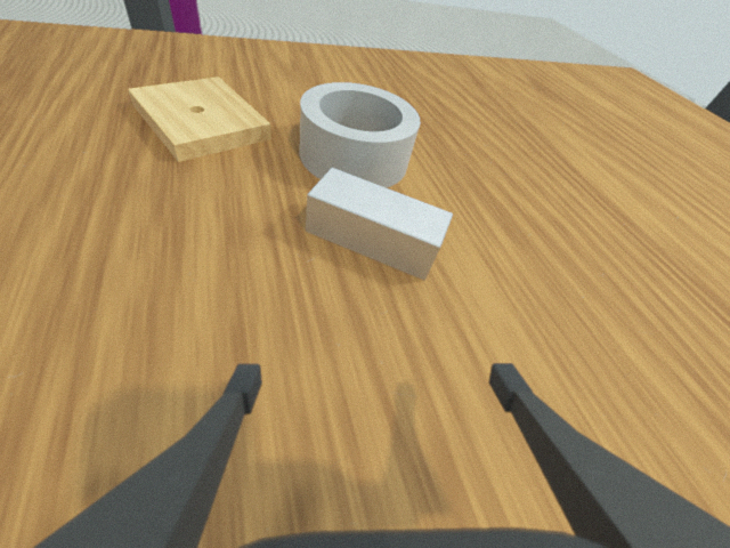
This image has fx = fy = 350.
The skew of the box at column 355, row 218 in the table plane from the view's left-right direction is 22 deg.
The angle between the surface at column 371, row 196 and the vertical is 90 deg.
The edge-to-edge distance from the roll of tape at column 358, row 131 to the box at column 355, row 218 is 2.7 cm.
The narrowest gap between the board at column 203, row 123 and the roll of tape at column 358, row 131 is 3.0 cm.
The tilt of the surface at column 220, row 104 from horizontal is 0 deg.
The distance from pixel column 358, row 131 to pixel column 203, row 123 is 14.4 cm.
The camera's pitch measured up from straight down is 41 deg.
